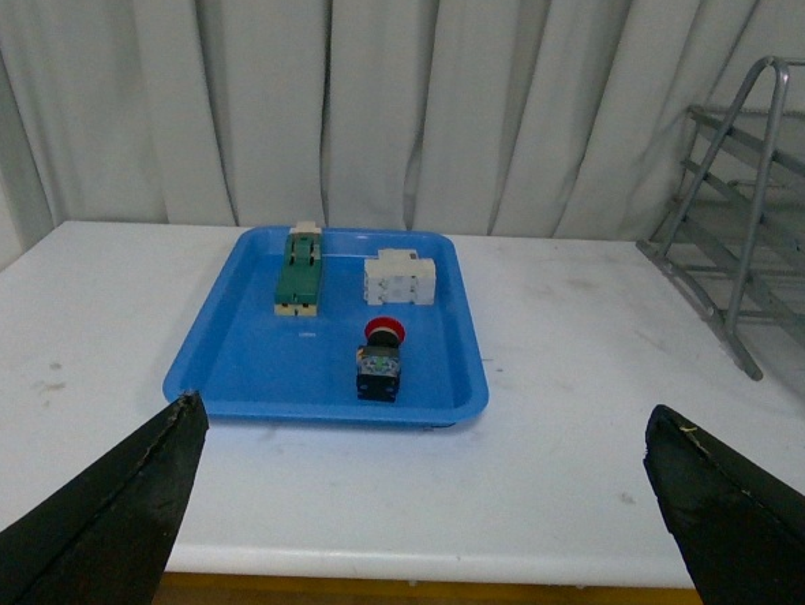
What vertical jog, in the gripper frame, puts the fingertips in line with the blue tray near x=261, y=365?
Down 24.6 cm

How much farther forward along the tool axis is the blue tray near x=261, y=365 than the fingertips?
32.2 cm

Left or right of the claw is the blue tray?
Left

